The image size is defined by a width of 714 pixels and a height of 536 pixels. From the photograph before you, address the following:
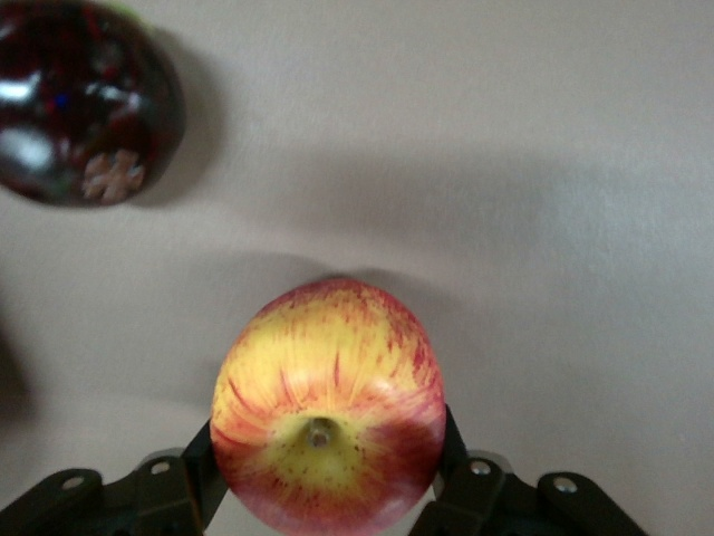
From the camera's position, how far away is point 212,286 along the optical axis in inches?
6.73

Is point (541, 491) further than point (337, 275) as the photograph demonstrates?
No

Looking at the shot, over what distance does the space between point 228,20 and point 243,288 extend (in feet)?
0.316

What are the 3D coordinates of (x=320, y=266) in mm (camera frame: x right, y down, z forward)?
(-16, -3, 171)

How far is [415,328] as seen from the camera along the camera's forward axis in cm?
12.9

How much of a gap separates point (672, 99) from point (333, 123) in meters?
0.128

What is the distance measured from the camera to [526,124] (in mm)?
161

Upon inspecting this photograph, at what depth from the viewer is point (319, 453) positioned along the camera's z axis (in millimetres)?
119

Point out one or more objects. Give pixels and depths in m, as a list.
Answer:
- glossy dark fruit [85, 101]: 0.106 m
- red-and-yellow streaked apple [326, 381]: 0.109 m

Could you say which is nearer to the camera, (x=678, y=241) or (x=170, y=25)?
(x=170, y=25)

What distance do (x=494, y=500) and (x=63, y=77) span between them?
0.472 feet

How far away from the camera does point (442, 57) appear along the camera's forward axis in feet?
0.507

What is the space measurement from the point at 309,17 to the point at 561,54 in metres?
0.092

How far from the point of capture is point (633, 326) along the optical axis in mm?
183

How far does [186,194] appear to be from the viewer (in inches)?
6.38

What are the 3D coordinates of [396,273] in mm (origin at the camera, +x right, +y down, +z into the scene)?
(14, 0, 173)

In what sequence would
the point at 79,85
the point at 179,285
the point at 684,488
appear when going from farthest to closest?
the point at 684,488
the point at 179,285
the point at 79,85

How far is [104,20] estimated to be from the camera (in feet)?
0.359
